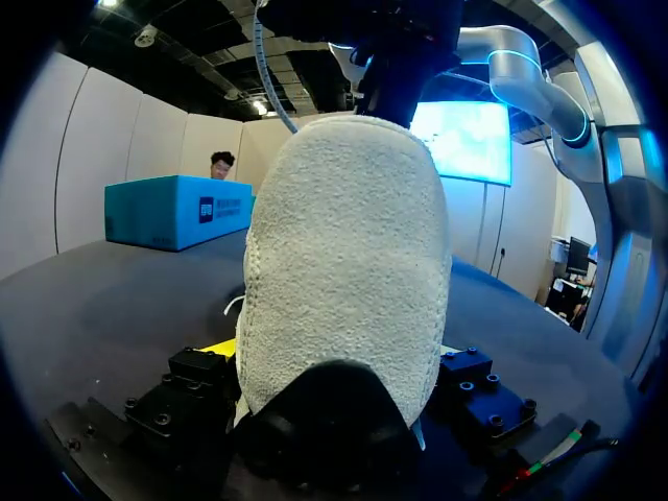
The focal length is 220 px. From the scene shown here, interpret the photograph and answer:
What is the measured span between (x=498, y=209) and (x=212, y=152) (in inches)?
130.71

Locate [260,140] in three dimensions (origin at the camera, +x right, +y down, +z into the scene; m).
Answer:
(-0.904, -1.455, 2.416)

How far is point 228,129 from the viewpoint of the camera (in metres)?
2.263

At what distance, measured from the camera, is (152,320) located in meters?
0.139

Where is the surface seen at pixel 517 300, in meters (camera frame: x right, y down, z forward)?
(0.311, 0.075, 0.268)

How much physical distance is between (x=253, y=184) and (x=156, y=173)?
1228 mm

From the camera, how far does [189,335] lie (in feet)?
0.452

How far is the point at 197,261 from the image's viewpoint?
1.000 ft

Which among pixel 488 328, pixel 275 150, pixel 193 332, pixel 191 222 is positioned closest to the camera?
pixel 193 332

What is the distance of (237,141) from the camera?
242.1cm

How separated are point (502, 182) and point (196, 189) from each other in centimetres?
167.4

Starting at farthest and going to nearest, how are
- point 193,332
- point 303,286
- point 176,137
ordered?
point 176,137
point 193,332
point 303,286

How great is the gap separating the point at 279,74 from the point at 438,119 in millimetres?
3615

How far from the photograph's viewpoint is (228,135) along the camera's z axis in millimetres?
2279

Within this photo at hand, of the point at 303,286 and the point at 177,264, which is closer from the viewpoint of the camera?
the point at 303,286

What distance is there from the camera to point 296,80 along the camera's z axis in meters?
3.362

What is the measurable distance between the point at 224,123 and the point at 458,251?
3084 mm

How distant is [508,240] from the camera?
180.1 cm

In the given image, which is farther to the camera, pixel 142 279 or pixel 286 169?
pixel 142 279

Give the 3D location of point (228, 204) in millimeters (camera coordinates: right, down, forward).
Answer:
(-269, -134, 517)

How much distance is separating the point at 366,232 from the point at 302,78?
15.313 feet

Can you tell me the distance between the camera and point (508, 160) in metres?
1.049
